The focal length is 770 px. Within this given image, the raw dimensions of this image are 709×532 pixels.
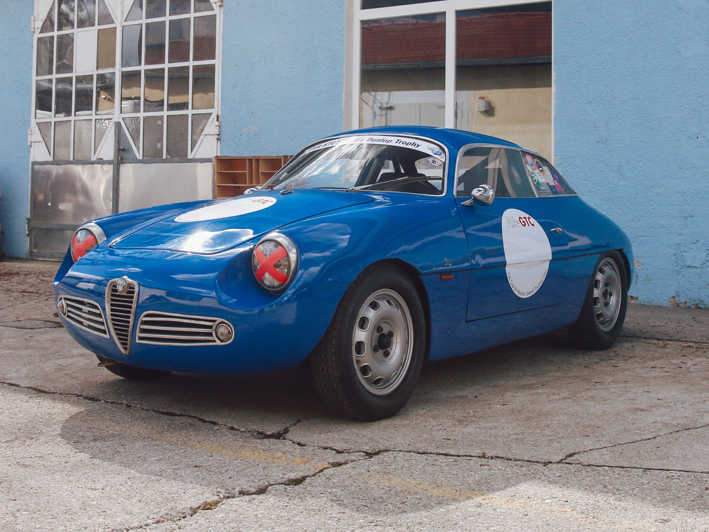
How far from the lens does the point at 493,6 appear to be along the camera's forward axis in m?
7.93

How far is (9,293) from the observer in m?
7.44

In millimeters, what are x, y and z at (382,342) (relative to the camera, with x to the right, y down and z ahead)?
(125, 337, 3410)

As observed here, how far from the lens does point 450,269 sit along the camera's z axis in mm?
3693

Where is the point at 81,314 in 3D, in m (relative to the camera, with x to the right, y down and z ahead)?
(-1.22, 0.22, 3.44)

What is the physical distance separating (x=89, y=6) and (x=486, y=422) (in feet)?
30.0

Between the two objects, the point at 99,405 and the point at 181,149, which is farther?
the point at 181,149

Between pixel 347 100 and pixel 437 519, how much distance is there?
262 inches

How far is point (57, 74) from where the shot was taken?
34.7ft

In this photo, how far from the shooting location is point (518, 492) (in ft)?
8.29

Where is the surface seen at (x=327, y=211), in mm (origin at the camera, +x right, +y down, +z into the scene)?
(-120, -241, 3436)

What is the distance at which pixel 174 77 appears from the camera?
9.57 m

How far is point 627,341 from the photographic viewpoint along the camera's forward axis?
5428 mm

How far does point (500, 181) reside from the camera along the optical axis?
4443 millimetres

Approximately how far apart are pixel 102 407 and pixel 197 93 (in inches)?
254

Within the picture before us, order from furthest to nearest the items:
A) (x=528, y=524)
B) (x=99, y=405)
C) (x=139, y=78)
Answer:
(x=139, y=78) → (x=99, y=405) → (x=528, y=524)

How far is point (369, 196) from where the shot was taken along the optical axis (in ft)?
12.4

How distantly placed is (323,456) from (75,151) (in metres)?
8.71

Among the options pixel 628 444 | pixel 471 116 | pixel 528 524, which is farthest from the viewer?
pixel 471 116

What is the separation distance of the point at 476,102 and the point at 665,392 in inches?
189

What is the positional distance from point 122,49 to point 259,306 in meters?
8.03

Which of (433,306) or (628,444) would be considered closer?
(628,444)

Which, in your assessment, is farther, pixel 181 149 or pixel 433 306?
pixel 181 149
